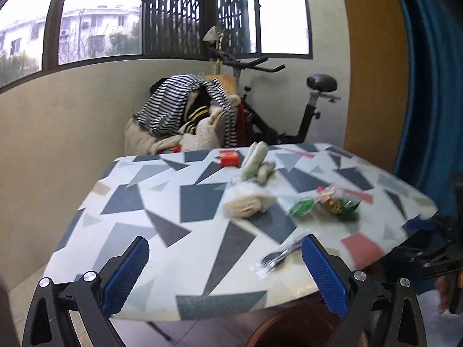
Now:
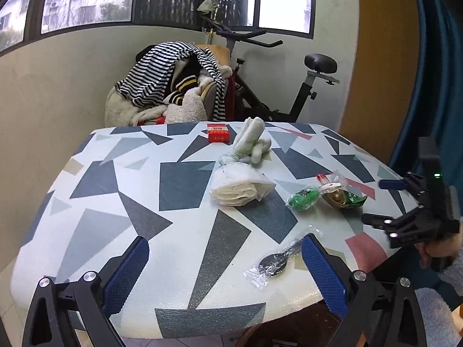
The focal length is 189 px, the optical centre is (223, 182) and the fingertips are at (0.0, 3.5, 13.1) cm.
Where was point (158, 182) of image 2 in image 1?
[178, 201]
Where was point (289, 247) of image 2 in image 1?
[288, 246]
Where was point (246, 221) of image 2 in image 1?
[253, 228]
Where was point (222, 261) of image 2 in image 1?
[232, 259]
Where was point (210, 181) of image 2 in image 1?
[222, 198]
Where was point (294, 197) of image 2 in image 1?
[293, 206]
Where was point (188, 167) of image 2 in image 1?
[204, 188]
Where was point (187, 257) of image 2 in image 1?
[202, 257]
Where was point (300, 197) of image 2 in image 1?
[298, 206]
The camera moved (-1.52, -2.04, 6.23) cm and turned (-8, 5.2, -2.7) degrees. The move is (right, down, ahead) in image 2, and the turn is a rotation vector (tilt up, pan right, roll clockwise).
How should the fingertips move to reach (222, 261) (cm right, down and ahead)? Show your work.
In image 1: (232, 259)
Lens distortion: small
Corrected for the turn = (232, 259) rotated by (8, -5.2, 2.7) degrees = (212, 230)
Disparity in y = 230 − 261 = -31 px
Pixels from centre = 230 − 182 = 48 px
Depth = (focal length × move down − pixels from centre × move ahead) / disparity = (189 × (-2.04) − 48 × 6.23) / (-31) = (-385.56 − 299.04) / (-31) = -684.6 / (-31) = 22.1 cm
Right of the camera ≈ -0.1 cm
Down from the camera ≈ 9.8 cm
Offset = (right, down, depth) − fingertips = (-0.1, 9.8, 22.1) − (0.0, 3.5, 13.1) = (-0.1, 6.3, 9.0) cm
Between the fingers? no
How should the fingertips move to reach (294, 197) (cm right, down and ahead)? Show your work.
In image 1: (293, 206)
Lens distortion: small
Corrected for the turn = (293, 206) rotated by (8, -5.2, 2.7) degrees = (273, 182)
Disparity in x = 273 − 294 = -21 px
Pixels from centre = 273 − 223 = 50 px
Depth = (focal length × move right − pixels from centre × move ahead) / disparity = (189 × (-1.52) − 50 × 6.23) / (-21) = (-287.28 − 311.5) / (-21) = -598.78 / (-21) = 28.5 cm
Right of the camera ≈ 11.2 cm
Down from the camera ≈ 2.4 cm
Offset = (right, down, depth) − fingertips = (11.2, 2.4, 28.5) − (0.0, 3.5, 13.1) = (11.2, -1.1, 15.4) cm
Between the fingers? no
